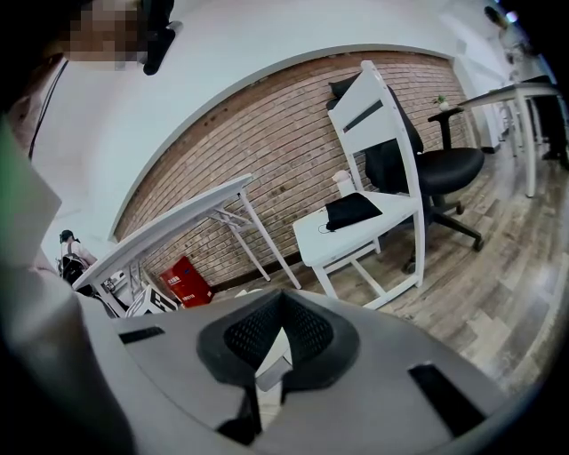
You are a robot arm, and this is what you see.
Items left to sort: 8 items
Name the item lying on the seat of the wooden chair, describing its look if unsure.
A dark, flat cloth-like item.
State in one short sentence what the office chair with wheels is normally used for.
It is used for sitting on, usually while working at a desk.
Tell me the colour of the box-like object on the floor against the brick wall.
Red.
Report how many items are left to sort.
8 items
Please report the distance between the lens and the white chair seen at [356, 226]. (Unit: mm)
357 millimeters
